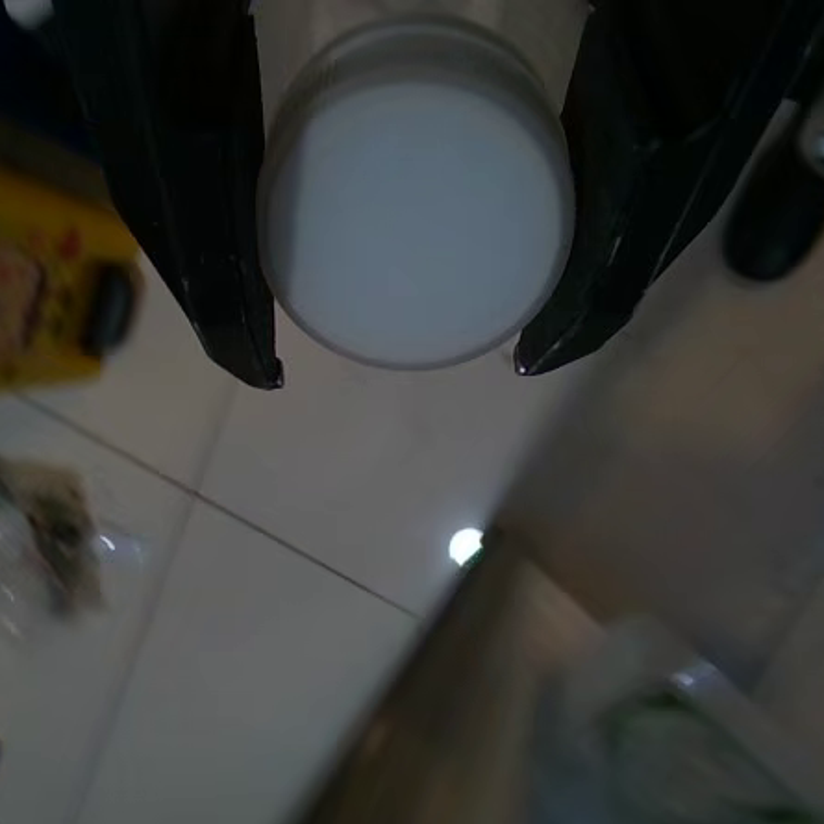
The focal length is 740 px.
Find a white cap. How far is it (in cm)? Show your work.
Location: (415, 195)
Edge pixels: (260, 191), (573, 191)
Apparent size = 573 - 260 = 313 px
Real size ≈ 3.3 cm
Depth = focal length * real size / apparent size = 740 * 3.3 / 313 = 7.8 cm
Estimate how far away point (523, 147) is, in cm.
7.2
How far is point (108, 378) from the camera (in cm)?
84.6
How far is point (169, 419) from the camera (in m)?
0.831
